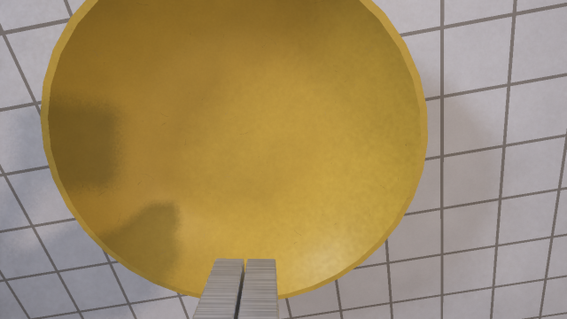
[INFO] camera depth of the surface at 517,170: 7.8 inches.
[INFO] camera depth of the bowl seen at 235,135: 7.2 inches.
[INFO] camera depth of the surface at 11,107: 7.0 inches.
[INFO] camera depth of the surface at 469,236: 8.5 inches.
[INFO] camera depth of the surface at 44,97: 5.6 inches.
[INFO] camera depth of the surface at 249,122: 7.1 inches.
